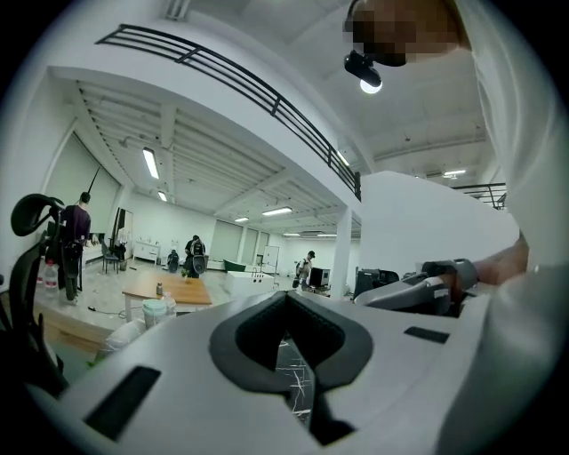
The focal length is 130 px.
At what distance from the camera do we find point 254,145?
4.972 ft

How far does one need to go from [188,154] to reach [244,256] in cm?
515.6

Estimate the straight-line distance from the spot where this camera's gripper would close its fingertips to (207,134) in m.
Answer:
2.429

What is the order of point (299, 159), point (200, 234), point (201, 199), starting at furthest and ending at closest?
1. point (200, 234)
2. point (201, 199)
3. point (299, 159)

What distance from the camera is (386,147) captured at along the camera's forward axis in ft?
15.702

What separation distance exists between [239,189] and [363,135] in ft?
18.151

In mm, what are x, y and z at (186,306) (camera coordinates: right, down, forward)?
(-1124, 911, 1208)

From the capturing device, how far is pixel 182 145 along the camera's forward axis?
6.028 ft

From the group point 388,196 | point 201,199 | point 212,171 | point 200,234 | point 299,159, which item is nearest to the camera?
point 299,159

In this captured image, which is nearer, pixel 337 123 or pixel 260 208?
pixel 337 123

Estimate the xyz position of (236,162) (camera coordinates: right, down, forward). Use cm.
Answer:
(-91.0, -122.3, 231.1)

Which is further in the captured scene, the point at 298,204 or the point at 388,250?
the point at 298,204

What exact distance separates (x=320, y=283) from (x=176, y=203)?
6610mm

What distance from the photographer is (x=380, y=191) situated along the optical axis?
10.921 feet

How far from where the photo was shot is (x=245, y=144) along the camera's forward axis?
1834mm

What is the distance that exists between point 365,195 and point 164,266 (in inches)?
312.38

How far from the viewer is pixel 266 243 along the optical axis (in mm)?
6689

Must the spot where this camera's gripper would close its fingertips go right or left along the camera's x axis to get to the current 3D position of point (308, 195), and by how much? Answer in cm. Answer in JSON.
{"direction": "right", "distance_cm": 58.2}

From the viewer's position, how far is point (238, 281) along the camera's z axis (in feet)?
12.812

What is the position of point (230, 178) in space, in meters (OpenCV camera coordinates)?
(-1.265, -1.152, 2.947)

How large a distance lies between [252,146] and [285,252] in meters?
6.296

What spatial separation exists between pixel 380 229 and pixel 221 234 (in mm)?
6474

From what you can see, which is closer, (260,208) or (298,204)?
(298,204)

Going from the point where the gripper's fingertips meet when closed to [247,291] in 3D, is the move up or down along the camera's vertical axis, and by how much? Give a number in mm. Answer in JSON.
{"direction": "down", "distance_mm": 2071}

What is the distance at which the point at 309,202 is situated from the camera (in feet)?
12.114

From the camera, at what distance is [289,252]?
7.200 m

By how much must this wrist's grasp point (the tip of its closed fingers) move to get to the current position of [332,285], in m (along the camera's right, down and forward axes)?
(1.068, 1.254, 2.639)
